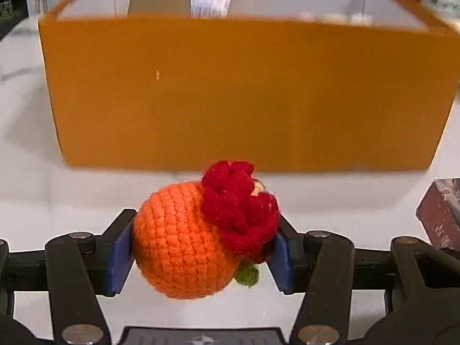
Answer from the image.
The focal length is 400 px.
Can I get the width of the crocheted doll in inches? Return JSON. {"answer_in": 1.8}
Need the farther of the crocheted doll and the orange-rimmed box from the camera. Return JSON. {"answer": "orange-rimmed box"}
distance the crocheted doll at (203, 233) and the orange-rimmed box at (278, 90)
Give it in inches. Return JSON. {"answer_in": 5.8}
